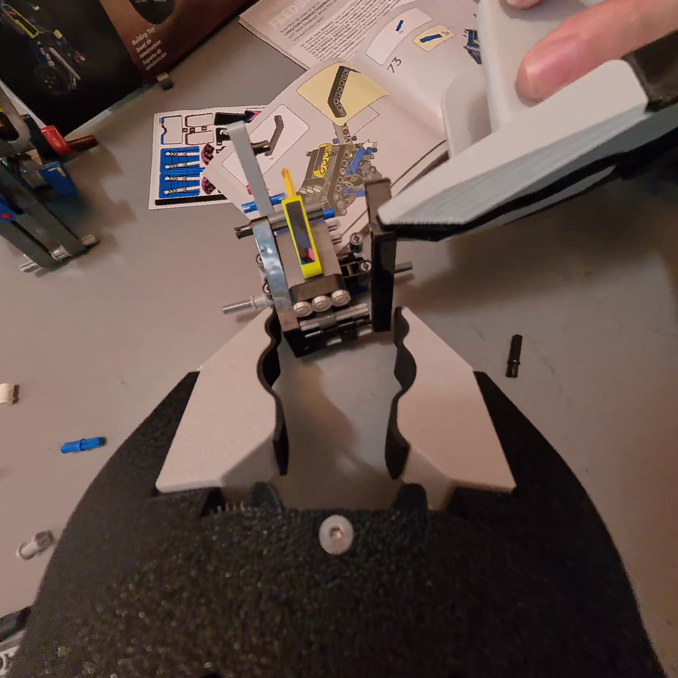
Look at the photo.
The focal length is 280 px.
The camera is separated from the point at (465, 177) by 8 centimetres.
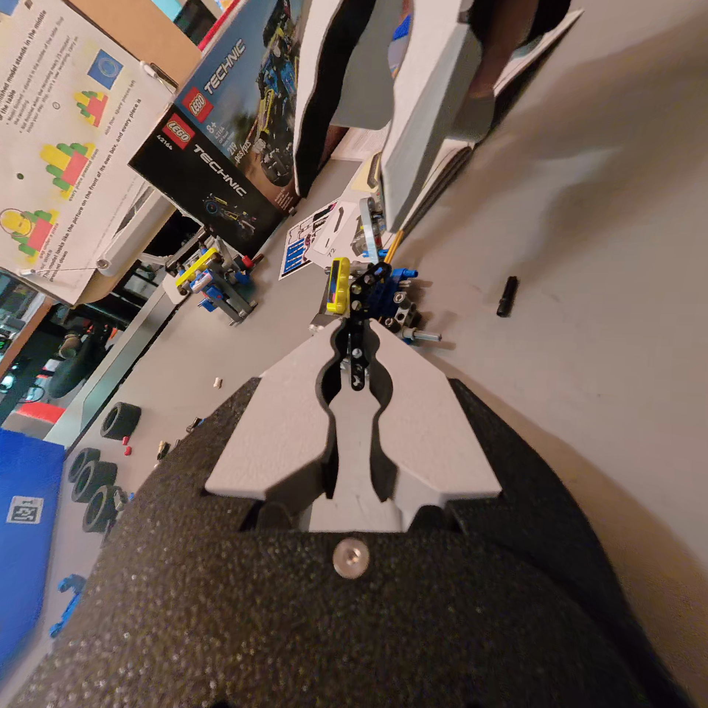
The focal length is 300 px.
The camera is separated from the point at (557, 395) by 13 centimetres.
